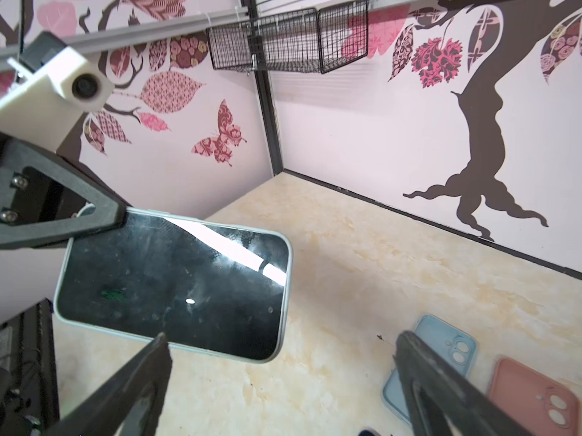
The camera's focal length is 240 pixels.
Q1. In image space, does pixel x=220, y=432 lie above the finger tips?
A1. No.

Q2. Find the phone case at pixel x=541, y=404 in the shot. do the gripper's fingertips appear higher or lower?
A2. The gripper's fingertips are higher in the shot.

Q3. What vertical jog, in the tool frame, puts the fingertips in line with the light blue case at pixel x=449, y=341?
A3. The gripper should go 23.4 cm down.

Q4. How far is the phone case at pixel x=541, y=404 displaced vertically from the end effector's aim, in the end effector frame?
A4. A correction of 23.4 cm down.

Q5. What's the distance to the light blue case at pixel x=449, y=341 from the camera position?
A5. Close to 36.0 cm.

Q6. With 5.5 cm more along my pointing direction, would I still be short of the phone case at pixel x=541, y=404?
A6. Yes

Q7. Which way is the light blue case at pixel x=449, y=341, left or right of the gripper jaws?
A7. Going by the photo, right.

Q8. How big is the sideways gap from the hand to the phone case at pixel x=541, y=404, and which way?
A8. Should be 30.3 cm right.

